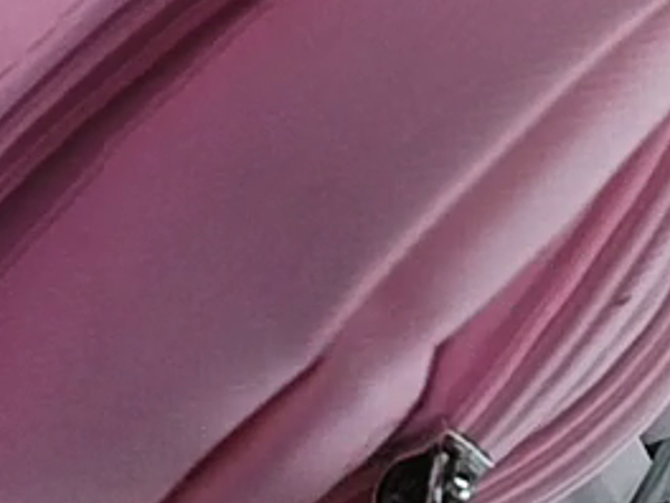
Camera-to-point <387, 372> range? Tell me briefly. Around 4.0 in.
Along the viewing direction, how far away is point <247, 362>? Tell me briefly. It's 4.1 in away.
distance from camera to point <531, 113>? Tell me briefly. Looks like 3.7 in.
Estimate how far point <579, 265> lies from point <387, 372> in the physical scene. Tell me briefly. About 1.1 in, straight-line.
